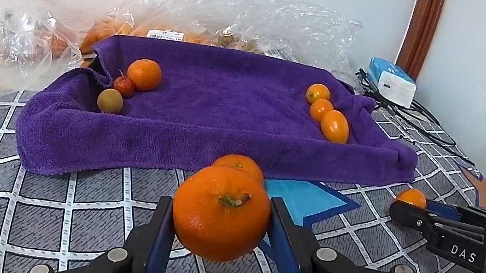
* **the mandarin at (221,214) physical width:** 38 millimetres
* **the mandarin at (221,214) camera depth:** 94 millimetres
